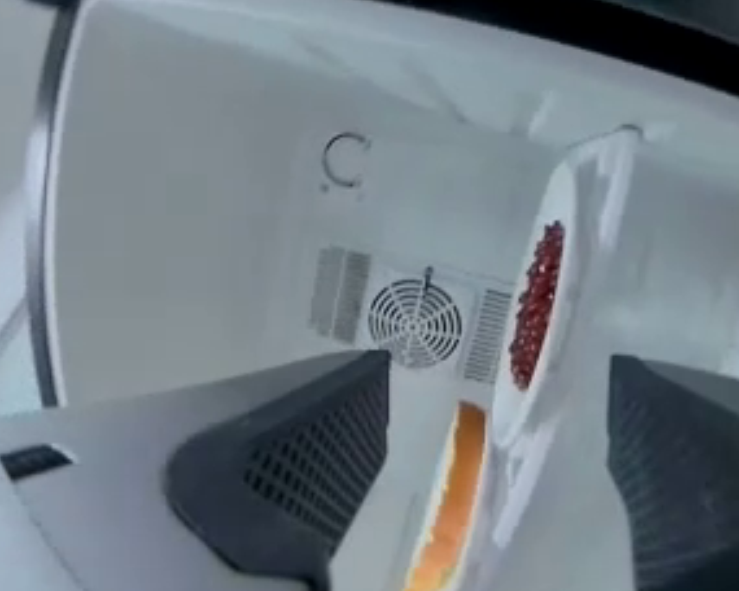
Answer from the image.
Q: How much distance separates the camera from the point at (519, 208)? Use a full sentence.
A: Along the camera's viewing axis, the point at (519, 208) is 11.5 inches out.
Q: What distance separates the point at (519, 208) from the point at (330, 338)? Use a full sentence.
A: In the real scene, the point at (519, 208) and the point at (330, 338) are separated by 8.3 inches, point to point.
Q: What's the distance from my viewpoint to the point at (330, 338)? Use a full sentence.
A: In this image, the depth of the point at (330, 338) is roughly 15.4 inches.
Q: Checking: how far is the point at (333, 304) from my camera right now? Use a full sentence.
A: The picture puts the point at (333, 304) at a depth of 14.8 inches.
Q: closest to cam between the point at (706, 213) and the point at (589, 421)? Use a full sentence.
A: Between the point at (706, 213) and the point at (589, 421), the one closer to the camera is the point at (706, 213).
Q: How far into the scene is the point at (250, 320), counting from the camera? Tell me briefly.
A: The point at (250, 320) sits 14.4 inches from the camera.
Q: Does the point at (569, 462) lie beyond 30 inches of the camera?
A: Nope
